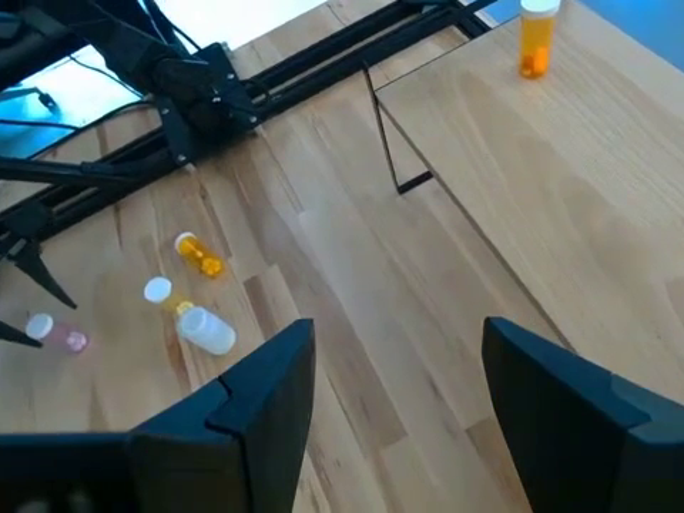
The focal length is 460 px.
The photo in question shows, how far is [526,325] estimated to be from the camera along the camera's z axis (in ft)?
1.393

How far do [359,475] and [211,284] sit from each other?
0.880ft

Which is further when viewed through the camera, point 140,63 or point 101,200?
point 101,200

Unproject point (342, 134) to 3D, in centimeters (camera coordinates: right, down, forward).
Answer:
(0.2, -15.8, 59.9)

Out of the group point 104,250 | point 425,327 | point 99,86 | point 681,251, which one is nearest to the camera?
point 681,251

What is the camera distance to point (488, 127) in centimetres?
35.6

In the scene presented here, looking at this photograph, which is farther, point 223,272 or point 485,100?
point 223,272

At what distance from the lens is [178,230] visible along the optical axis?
593 mm

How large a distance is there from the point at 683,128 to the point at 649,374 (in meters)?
0.181

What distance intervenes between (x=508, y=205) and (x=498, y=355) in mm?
246

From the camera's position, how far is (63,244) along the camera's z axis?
0.634 m

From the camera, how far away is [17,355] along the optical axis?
0.562 m

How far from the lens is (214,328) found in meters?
0.460

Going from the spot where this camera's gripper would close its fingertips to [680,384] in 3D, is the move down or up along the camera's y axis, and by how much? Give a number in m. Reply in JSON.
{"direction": "down", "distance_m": 0.051}

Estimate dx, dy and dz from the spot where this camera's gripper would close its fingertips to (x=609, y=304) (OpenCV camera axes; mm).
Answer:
(146, 10, 161)

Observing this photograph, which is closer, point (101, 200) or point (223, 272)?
point (223, 272)

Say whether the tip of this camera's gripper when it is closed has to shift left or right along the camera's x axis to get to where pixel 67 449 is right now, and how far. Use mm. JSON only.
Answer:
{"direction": "left", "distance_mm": 36}

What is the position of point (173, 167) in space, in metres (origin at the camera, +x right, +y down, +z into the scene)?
(-0.231, -0.122, 0.642)

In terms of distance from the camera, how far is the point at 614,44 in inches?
14.21

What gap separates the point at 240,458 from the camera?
0.059m

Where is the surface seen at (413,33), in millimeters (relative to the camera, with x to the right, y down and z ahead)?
(101, -312, 638)

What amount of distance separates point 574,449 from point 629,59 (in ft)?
1.277

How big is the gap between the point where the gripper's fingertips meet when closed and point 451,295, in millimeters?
363

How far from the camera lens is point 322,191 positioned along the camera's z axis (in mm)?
563

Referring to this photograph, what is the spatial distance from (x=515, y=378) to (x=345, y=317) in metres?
0.393

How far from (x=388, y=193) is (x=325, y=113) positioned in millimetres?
168

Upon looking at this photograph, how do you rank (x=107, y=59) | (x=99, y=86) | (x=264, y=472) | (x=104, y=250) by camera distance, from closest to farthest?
(x=264, y=472) < (x=107, y=59) < (x=104, y=250) < (x=99, y=86)
